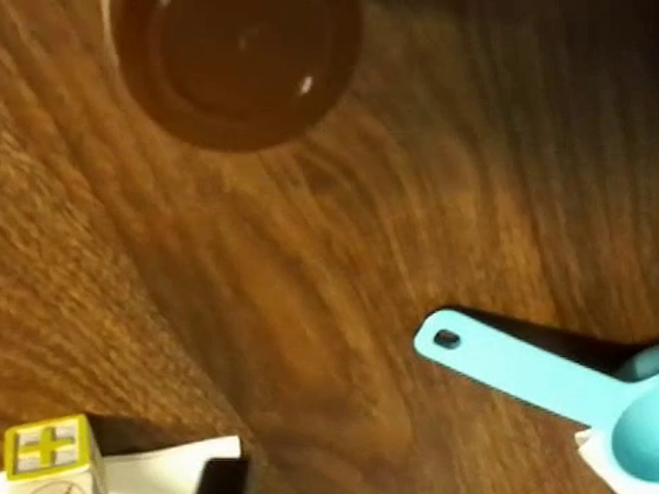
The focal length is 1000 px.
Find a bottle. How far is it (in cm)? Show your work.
Pixel: (230, 4)
Opposite edges: (104, 20), (361, 20)
Span in pixels = 361 - 104 = 257 px
Real span ≈ 4.4 cm
Distance = focal length · real span / span in pixels = 1000 · 4.4 / 257 = 17.1 cm
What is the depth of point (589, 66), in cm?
31.9
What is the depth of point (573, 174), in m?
0.347
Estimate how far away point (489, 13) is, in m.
0.300
